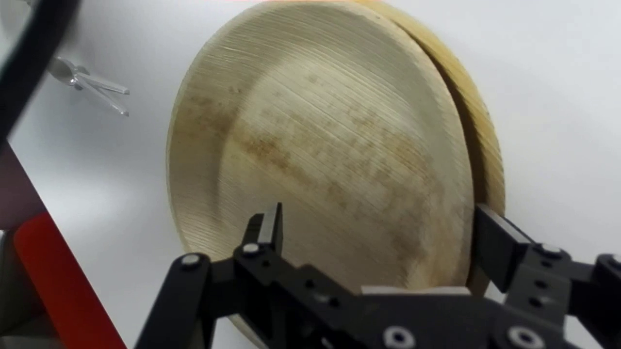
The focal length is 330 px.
What's the 3D distance the cutlery at pixel x=89, y=84 to the point at x=348, y=110? (in centimetres) -> 39.5 centimeters
Camera-wise, the cutlery at pixel x=89, y=84 or the point at x=452, y=107, which is closer? -> It looks like the point at x=452, y=107 is nearer.
Which one is farther, camera-wise: the point at x=54, y=280 or the point at x=466, y=63? -> The point at x=54, y=280.
Farther one, the point at x=378, y=322 or the point at x=348, y=110? -> That's the point at x=348, y=110.
Work out how far the point at x=73, y=114 is from the camera's viewpoint. (in centimetres) -> Approximately 48.2 centimeters.
